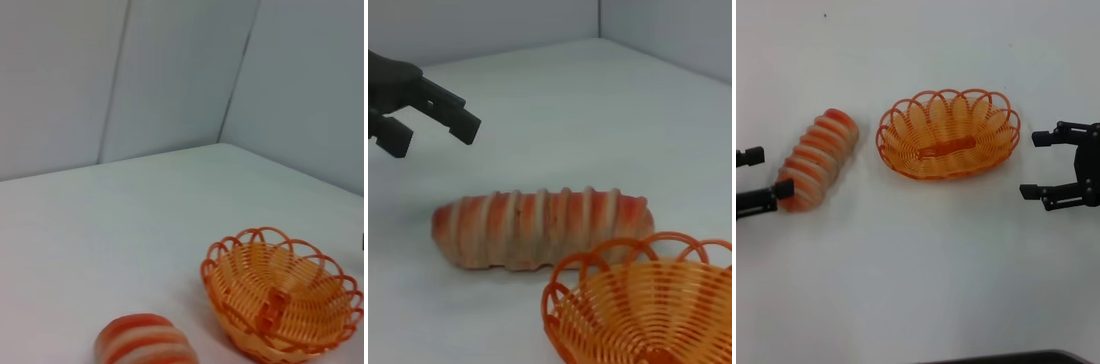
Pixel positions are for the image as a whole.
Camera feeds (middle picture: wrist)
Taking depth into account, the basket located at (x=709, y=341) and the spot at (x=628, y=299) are 0.047 m apart.
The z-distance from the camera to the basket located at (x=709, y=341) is 0.331 m.
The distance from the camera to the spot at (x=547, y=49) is 0.958 m.
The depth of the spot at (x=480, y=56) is 0.945 m.
